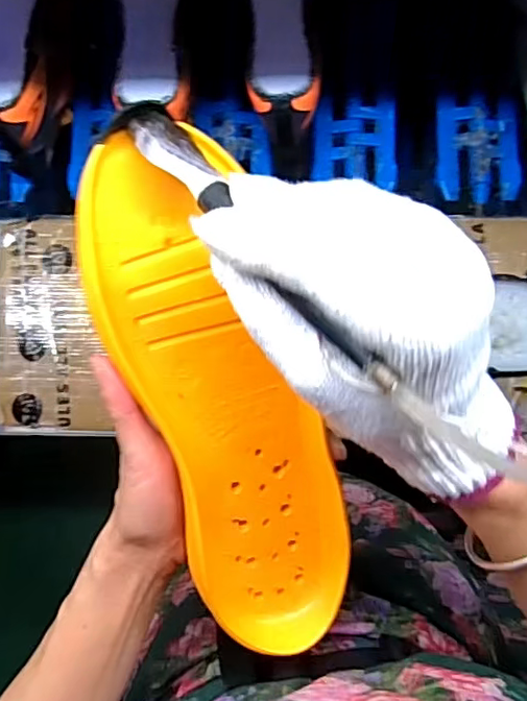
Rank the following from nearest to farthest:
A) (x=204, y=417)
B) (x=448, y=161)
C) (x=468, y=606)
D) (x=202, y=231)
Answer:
(x=202, y=231) < (x=204, y=417) < (x=468, y=606) < (x=448, y=161)

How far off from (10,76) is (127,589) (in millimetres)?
518

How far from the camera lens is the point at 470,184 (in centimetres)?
66.6

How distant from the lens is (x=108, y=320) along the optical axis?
0.275 meters

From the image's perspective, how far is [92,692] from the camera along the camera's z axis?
0.328 meters

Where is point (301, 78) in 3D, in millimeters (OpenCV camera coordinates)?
(36, -260, 579)

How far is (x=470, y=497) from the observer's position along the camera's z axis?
0.256 metres

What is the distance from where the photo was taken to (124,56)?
598 millimetres

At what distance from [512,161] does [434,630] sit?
0.511m

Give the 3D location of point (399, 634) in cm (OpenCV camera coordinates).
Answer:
(8.5, 17.8, 37.4)

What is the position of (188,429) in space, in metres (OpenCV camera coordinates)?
(-0.038, 0.040, 0.301)

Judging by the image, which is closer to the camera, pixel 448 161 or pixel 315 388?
pixel 315 388

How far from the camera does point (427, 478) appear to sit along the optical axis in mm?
252

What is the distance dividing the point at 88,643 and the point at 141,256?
211 mm

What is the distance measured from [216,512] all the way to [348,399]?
0.419ft

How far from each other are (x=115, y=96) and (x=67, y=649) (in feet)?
1.630

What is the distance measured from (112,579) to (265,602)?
0.087 metres

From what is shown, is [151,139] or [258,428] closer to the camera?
[151,139]

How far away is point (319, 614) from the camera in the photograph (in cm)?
33.9

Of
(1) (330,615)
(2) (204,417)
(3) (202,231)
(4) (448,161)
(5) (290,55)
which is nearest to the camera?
(3) (202,231)

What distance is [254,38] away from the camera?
599 millimetres

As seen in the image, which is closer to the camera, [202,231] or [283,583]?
[202,231]

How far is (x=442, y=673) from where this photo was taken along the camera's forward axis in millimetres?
282
